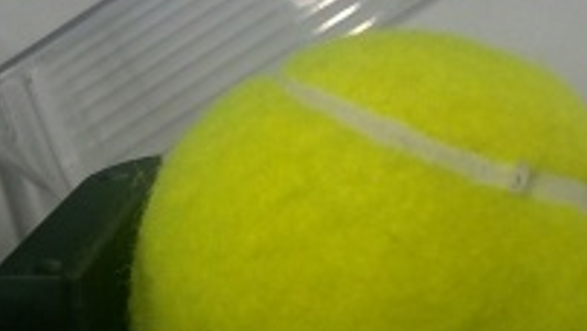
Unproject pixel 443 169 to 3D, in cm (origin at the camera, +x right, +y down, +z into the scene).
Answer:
(1.6, 0.1, 6.6)

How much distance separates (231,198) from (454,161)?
0.025m

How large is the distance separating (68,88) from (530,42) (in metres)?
0.184

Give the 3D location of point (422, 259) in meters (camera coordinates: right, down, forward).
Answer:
(0.013, 0.010, 0.063)

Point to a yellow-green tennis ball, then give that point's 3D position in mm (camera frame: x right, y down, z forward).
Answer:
(402, 300), at (11, 13, 61)

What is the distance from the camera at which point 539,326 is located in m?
0.062

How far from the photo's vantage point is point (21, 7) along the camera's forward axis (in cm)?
31.0

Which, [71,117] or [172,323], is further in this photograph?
[71,117]

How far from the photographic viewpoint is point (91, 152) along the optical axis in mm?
250

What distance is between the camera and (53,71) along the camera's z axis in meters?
0.279

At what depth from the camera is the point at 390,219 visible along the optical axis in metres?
0.064

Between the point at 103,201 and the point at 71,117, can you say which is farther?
the point at 71,117

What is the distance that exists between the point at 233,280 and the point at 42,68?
0.245 meters

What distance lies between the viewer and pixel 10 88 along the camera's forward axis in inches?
10.54

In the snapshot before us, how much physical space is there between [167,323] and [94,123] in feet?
0.653

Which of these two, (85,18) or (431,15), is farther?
(85,18)

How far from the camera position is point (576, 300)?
0.064m

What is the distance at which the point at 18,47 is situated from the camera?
295 millimetres
